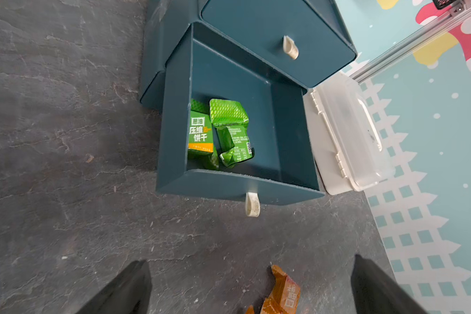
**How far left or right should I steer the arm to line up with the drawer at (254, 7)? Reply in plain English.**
Maybe 0.3 in to the right.

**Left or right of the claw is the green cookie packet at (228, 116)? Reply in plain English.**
Hmm, left.

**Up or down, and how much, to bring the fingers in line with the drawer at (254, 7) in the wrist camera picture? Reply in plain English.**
Just 3.7 in up.

